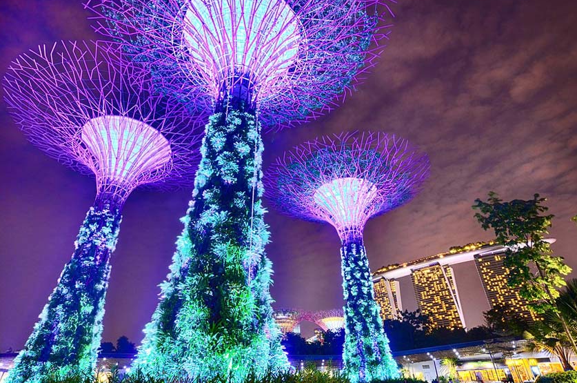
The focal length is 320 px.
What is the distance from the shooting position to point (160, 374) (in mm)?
7252

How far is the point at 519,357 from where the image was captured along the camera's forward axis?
110 feet

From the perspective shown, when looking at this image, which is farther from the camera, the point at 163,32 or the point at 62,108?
the point at 62,108

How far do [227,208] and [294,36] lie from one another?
6915mm

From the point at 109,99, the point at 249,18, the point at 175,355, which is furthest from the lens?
the point at 109,99

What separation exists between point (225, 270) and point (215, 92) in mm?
6547

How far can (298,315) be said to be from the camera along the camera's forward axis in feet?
190

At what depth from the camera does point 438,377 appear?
1315 inches

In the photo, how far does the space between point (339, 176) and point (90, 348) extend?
15976 mm

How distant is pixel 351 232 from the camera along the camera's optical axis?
21.3 meters

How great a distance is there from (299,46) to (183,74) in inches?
199

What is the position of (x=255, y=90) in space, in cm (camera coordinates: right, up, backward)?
(-119, 366, -1161)

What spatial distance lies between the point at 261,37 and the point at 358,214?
1368 cm

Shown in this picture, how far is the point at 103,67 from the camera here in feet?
44.3

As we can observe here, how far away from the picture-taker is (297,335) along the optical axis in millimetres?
44681

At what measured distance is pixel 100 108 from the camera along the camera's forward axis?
611 inches

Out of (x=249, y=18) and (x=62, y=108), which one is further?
(x=62, y=108)

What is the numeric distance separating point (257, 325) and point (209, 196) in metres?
3.74

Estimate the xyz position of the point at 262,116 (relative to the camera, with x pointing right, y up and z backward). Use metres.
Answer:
(-1.29, 3.72, -15.91)

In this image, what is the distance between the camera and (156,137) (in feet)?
54.0

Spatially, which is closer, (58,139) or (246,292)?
(246,292)

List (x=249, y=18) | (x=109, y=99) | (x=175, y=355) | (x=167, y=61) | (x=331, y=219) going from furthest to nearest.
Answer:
(x=331, y=219)
(x=109, y=99)
(x=167, y=61)
(x=249, y=18)
(x=175, y=355)

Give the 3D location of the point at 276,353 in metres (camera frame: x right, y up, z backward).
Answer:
(-0.30, -4.09, -8.31)
